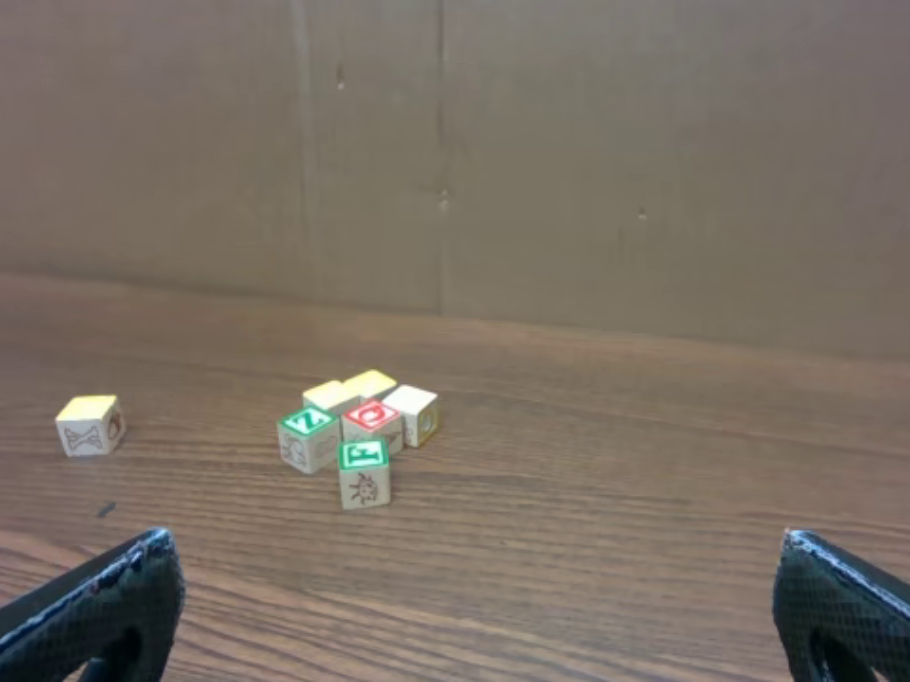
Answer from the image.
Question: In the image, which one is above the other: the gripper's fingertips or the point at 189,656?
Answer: The gripper's fingertips appear above the point at 189,656 in the image.

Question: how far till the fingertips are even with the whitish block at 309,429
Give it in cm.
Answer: About 27.1 cm.

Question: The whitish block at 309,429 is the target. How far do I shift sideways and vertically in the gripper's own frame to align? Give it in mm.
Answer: It's 110 mm to the left and 151 mm down.

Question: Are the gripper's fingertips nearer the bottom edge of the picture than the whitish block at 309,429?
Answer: Yes.

